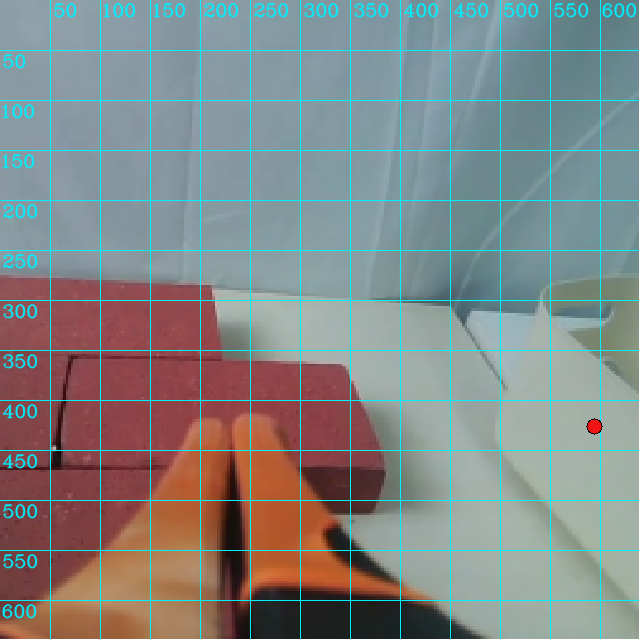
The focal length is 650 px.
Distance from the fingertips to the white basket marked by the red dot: 42.0 cm.
